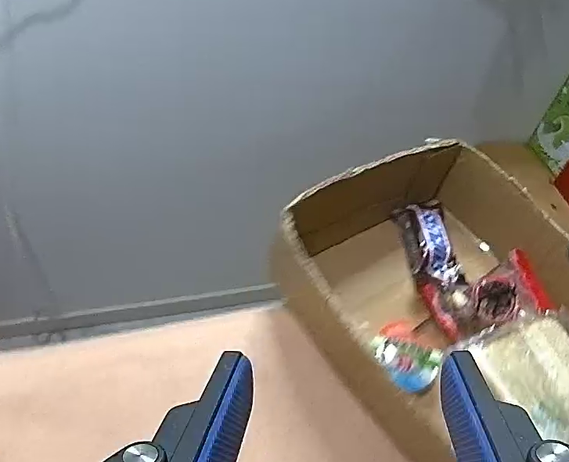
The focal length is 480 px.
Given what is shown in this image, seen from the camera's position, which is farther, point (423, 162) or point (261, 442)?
point (423, 162)

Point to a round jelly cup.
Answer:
[405,363]

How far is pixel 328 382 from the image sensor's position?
26.4 centimetres

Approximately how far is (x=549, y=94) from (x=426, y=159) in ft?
2.109

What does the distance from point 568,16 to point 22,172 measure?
873 millimetres

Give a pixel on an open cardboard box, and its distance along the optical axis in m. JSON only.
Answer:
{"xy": [310, 283], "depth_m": 0.238}

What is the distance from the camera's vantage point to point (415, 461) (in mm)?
232

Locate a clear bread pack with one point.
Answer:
(560, 385)

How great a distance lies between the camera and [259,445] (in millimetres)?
234

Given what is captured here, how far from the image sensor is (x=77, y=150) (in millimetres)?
612

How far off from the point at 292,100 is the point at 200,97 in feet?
0.428

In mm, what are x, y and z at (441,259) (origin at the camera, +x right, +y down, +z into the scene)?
(101, 19, 300)

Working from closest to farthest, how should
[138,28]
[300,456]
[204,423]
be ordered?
[204,423], [300,456], [138,28]

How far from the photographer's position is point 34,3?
43.6 cm

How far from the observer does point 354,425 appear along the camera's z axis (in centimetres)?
24.9

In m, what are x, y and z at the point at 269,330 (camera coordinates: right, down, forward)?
(-0.009, 0.058, 0.279)

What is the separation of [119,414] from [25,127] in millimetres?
472

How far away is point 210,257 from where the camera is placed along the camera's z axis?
89.9cm

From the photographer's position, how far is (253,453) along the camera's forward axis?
0.231 metres

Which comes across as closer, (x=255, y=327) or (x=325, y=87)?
(x=255, y=327)
